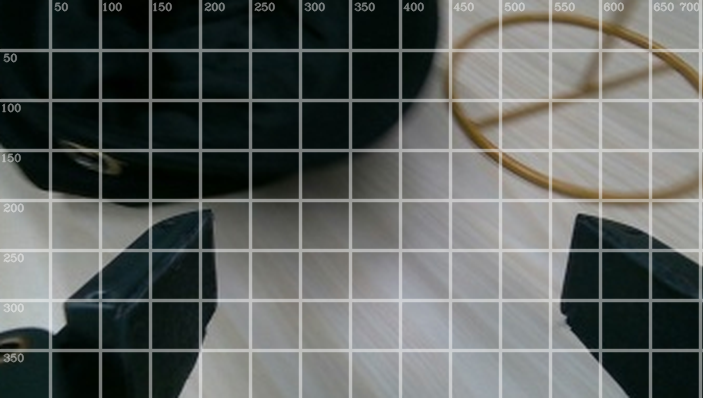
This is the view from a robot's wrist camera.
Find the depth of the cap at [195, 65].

0.244 m.

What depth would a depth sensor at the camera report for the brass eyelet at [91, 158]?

0.195 m.

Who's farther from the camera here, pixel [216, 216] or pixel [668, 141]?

Pixel [668, 141].

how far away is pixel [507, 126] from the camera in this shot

0.257 m.

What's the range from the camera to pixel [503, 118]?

0.260 m.

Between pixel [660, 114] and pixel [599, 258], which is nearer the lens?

Pixel [599, 258].

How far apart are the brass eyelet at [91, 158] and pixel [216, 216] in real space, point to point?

0.059 m.

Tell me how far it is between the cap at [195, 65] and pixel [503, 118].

0.173 m.

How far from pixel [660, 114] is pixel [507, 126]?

0.093 m.

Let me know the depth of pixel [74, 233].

0.209 m.

